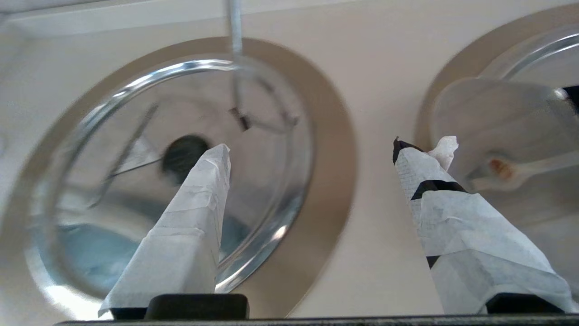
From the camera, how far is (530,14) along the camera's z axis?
0.823ft

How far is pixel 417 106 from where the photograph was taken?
0.761 ft

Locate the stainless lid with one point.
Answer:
[495,112]

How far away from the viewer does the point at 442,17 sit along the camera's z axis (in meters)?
0.271

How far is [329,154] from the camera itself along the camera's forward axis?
0.745 ft

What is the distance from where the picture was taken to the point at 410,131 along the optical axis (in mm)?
223

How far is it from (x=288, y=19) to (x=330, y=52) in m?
0.073

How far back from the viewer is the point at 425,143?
214 millimetres

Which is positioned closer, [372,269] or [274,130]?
[372,269]

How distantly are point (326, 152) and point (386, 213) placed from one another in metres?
0.065

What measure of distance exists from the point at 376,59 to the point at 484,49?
8.8 centimetres

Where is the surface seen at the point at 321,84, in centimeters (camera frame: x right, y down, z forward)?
(2.7, -7.1, 26.1)

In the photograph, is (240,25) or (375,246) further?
(240,25)

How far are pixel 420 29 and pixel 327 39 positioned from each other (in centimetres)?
8.7

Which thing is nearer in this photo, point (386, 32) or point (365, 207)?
point (365, 207)

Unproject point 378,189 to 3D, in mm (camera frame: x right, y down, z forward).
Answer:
(61, 18, 206)

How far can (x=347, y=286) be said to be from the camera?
0.586 feet

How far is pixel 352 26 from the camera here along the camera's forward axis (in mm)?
291
